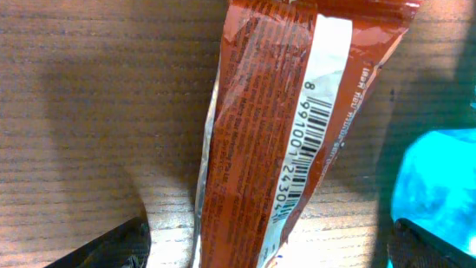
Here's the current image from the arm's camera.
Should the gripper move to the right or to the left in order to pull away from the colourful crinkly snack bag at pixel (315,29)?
Left
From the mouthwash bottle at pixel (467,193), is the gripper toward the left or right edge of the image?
Left
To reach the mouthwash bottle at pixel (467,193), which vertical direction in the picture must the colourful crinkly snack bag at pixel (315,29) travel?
Down
